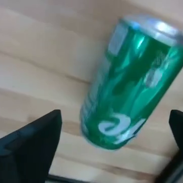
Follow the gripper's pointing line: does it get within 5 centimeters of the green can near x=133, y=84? yes
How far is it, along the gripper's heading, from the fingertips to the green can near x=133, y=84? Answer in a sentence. To be level with the green can near x=133, y=84, the gripper must still advance 2.1 centimeters.
